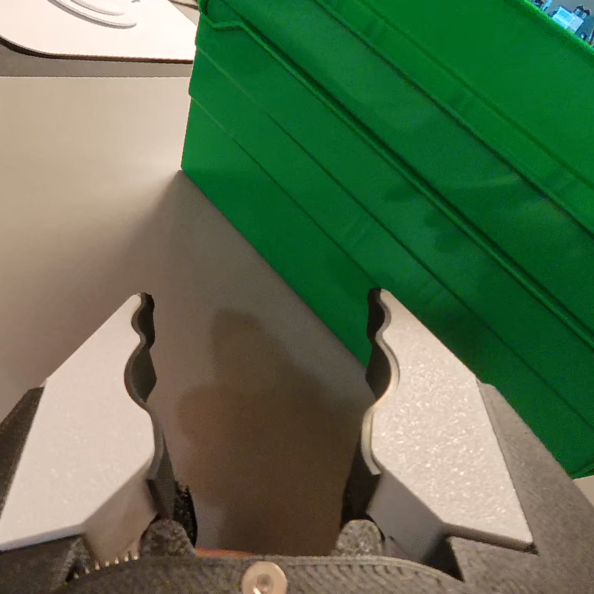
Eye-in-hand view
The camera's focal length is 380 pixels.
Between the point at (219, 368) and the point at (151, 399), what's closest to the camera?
point at (151, 399)
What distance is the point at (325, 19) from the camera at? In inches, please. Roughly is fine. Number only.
7
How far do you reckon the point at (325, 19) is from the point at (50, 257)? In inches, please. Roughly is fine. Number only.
6
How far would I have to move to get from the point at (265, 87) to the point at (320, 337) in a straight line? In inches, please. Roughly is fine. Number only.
5
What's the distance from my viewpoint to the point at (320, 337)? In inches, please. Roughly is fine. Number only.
9
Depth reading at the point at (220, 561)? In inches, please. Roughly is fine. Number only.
2
